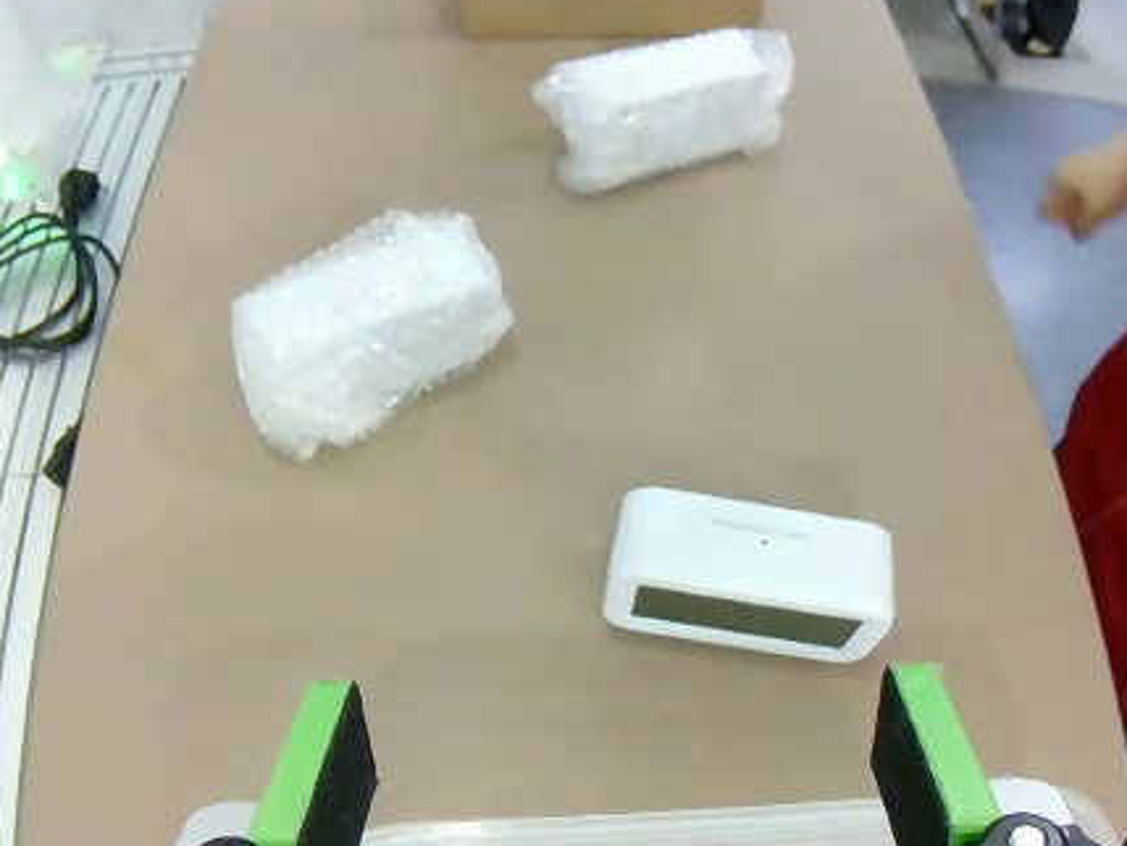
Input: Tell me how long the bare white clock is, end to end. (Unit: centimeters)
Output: 13.4 cm end to end.
